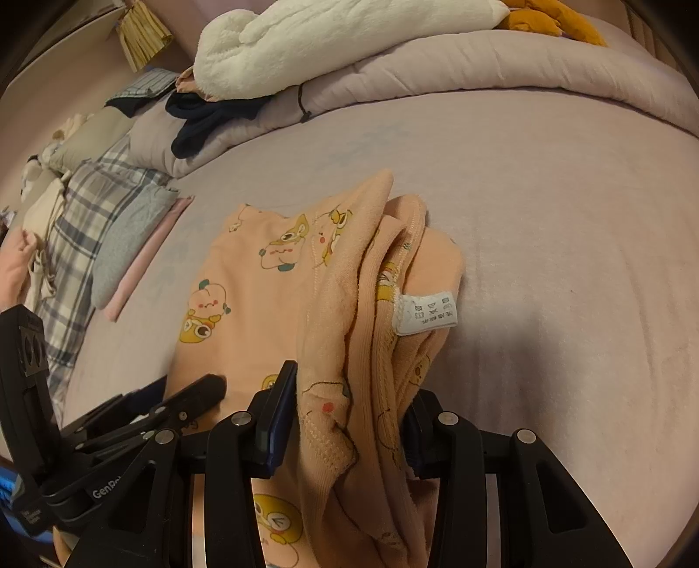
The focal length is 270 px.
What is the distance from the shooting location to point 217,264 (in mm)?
176

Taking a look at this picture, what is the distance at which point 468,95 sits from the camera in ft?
0.766

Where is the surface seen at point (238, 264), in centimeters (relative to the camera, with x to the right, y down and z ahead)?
(-7.6, -2.6, 17.5)

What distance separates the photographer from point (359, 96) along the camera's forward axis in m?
0.304

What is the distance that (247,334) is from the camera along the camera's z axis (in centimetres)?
14.9

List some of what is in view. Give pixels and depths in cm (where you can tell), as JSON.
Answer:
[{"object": "plaid pillow", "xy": [88, 227]}, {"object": "white care label", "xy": [426, 315], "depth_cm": 9.9}, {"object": "dark garment", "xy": [205, 122], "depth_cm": 38.2}, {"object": "rolled quilt", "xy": [480, 65]}]

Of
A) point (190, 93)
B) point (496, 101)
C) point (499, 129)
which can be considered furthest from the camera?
point (190, 93)

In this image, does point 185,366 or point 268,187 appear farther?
point 268,187

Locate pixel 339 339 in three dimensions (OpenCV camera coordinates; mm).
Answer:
(-3, 13, 89)

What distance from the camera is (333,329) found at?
0.295ft

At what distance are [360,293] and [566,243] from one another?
5.07 inches

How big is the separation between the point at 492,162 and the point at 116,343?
1.633 feet

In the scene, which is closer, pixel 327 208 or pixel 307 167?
pixel 327 208

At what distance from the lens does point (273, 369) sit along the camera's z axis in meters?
0.132

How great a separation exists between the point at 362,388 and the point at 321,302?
0.034 m

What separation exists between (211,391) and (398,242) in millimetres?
128

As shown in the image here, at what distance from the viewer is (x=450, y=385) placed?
11.3cm

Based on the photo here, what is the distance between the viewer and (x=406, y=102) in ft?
0.892
